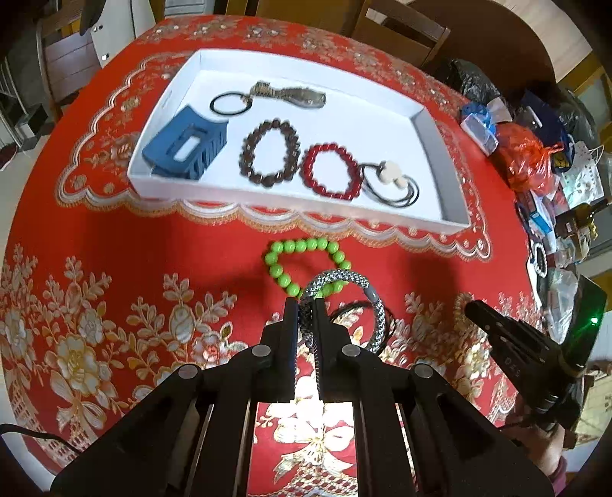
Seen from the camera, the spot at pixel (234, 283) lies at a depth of 0.164 m.
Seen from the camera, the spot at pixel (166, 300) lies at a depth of 0.145 m.
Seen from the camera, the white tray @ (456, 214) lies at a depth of 0.239 m.
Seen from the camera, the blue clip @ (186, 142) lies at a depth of 0.182 m.
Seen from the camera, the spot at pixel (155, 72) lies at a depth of 0.202 m.
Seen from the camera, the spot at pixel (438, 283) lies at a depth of 0.222 m.
